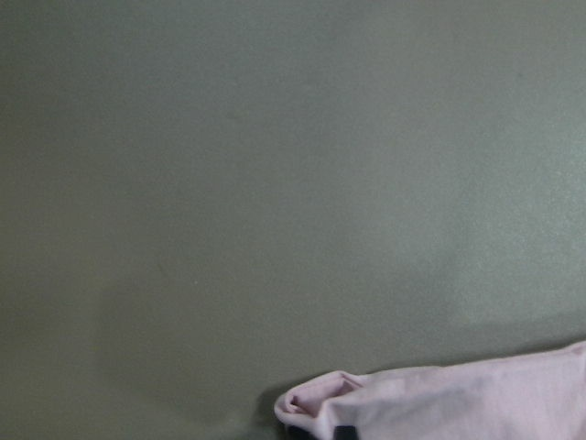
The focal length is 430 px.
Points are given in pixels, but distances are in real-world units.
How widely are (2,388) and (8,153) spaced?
0.090 metres

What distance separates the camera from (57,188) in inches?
6.62

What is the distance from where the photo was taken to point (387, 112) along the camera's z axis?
0.178 metres

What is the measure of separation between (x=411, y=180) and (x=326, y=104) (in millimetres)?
47

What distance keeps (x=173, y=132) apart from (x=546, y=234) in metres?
0.158

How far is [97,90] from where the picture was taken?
174mm

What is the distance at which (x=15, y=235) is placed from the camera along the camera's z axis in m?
0.165

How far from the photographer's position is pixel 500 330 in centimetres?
16.8

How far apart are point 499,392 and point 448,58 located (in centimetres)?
13.6

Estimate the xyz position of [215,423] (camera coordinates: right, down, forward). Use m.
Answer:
(-0.029, 0.075, 0.160)

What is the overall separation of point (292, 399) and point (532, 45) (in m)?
0.179

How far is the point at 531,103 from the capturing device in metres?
0.181

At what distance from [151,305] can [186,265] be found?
0.066 ft

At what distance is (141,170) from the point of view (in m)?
0.171

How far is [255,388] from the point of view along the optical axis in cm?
16.2

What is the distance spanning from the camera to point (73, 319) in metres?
0.162

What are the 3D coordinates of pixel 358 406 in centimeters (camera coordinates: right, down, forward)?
(2.4, 6.7, 15.6)

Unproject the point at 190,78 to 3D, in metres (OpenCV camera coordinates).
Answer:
(-0.042, -0.060, 0.176)
